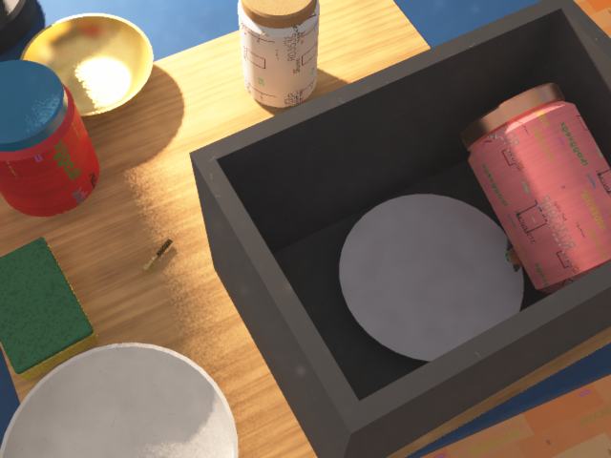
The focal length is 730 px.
In this picture, how far from the camera is the jar at (544, 184)? Measure in metres.
=> 0.489 m
depth from camera for the plate at (428, 275)
Measure in metres.
=> 0.603 m
Depth of the surface at (465, 47) from the viewer? Measure in metres.
=> 0.509 m
I'm trying to figure out if the bowl at (94, 60) or the sponge at (39, 311) is closer to the camera. Which?
=> the sponge
Let me know the depth of the surface at (390, 197). Measure in metres.
=> 0.645 m
